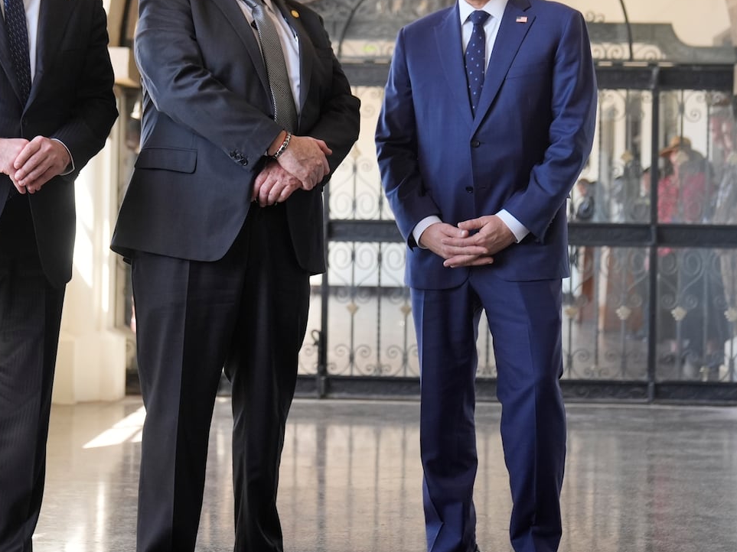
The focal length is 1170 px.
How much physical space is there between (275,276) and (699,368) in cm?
541

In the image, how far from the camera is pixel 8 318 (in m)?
2.95

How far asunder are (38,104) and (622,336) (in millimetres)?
5671

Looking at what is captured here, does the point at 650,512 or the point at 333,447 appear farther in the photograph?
the point at 333,447

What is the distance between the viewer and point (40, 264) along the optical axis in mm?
2930

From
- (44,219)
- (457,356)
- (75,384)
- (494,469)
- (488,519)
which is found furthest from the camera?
(75,384)

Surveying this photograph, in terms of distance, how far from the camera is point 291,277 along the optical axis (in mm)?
3173

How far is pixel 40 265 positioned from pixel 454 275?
3.83ft

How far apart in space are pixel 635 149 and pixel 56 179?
557cm

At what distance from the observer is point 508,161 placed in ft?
11.1

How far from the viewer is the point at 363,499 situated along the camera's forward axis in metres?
4.73

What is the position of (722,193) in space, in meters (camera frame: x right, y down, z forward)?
(2.36, -0.55, 7.89)

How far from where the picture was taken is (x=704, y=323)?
26.0ft

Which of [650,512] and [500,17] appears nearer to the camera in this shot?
[500,17]

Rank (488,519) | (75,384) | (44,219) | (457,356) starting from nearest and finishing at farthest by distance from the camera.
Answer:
(44,219)
(457,356)
(488,519)
(75,384)

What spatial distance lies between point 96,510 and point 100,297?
3277 millimetres

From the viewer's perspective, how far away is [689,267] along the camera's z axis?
790 cm

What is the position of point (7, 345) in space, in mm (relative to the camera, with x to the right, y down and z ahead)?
(-920, 177, 2955)

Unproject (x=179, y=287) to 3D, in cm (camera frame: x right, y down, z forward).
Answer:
(-49, 3, 304)

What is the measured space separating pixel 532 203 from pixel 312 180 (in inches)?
26.1

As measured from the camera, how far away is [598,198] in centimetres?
791

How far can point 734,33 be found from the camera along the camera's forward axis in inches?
309

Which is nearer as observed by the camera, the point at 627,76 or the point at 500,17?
the point at 500,17
